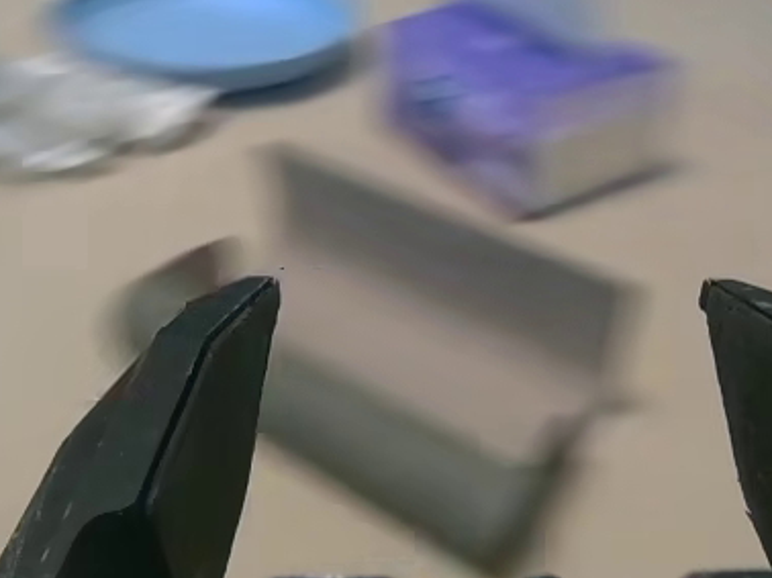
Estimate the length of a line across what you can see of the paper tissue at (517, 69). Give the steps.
True size ≈ 14.2 cm
Edge pixels: (435, 8), (652, 171)
Apparent size = √((652 - 435)² + (171 - 8)²) = 271 px
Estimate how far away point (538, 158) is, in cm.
36.2
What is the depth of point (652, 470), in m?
0.255
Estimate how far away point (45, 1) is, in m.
0.568
